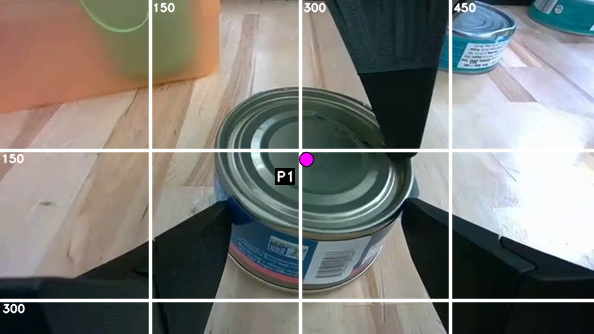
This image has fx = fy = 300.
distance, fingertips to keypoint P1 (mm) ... 22
